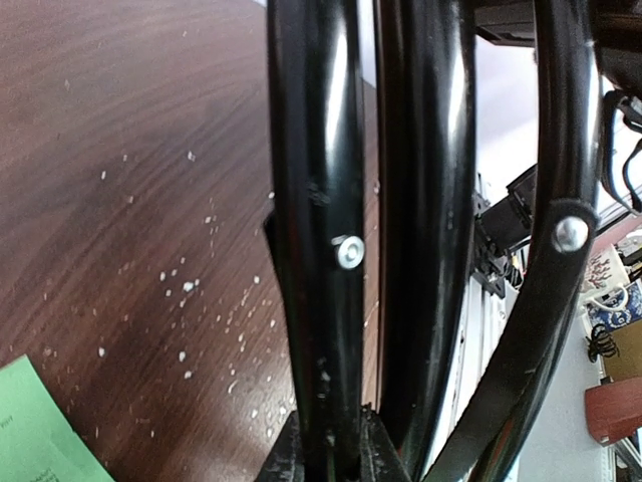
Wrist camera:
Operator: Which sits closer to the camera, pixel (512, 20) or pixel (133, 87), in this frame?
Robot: pixel (512, 20)
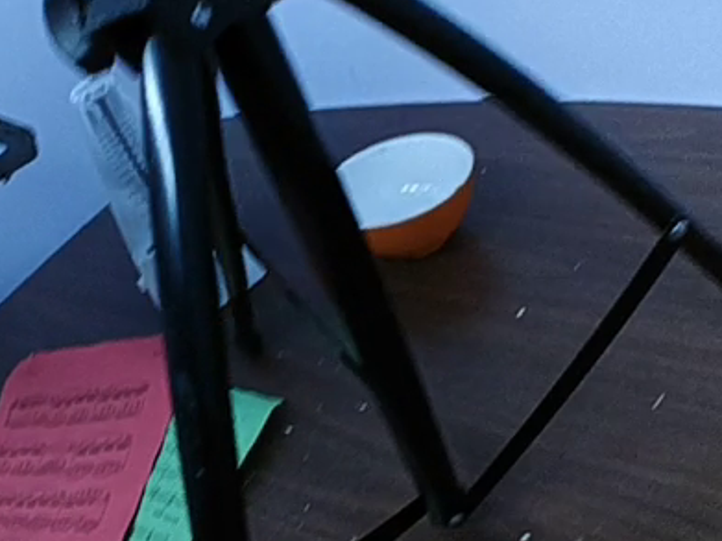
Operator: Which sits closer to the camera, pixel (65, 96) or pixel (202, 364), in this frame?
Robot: pixel (202, 364)
